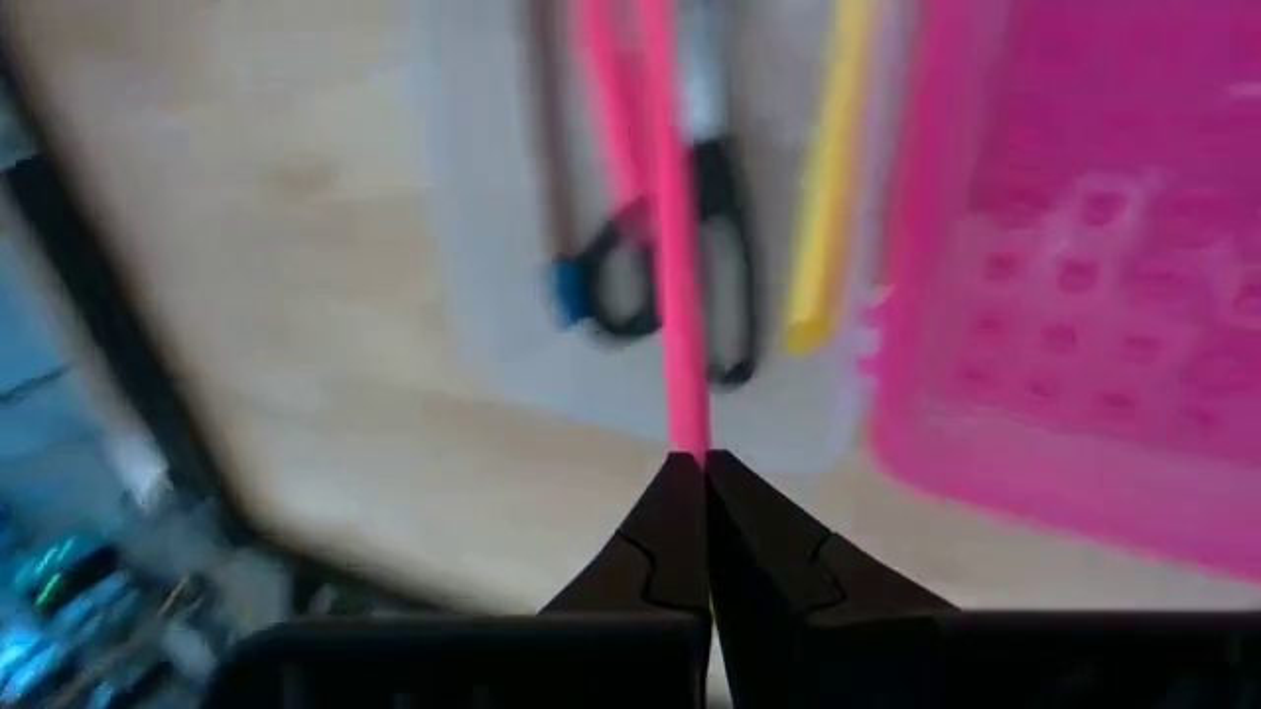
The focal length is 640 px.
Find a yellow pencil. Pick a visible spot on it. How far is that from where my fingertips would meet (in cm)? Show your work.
Where the fingertips would meet: at (694, 473), depth ≈ 11.0 cm
Yellow pencil: at (838, 197), depth ≈ 17.2 cm
Ahead = object depth - fingertip depth = 17.2 - 11.0 = 6.2 cm
Right of the fingertips ≈ 4.4 cm
Down from the fingertips ≈ -6.3 cm
Distance = sqrt(ahead^2 + right^2 + down^2) = sqrt(6.2^2 + 4.4^2 + (-6.3)^2) = 9.9 cm
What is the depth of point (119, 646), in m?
3.182
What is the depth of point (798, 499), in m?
0.235
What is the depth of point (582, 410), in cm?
26.6
